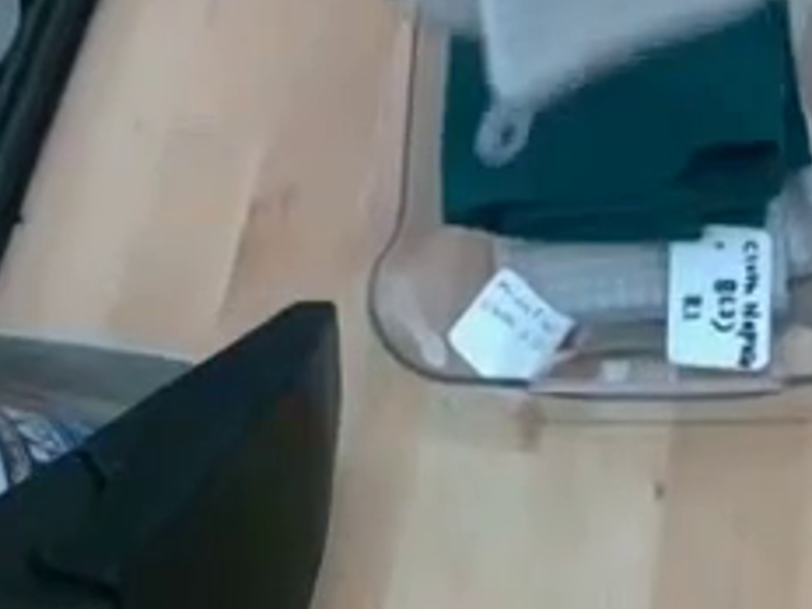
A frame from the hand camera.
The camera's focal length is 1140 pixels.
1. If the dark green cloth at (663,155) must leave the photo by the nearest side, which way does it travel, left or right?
Right
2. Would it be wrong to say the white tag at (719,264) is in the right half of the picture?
No
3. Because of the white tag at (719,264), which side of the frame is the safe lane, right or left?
Left
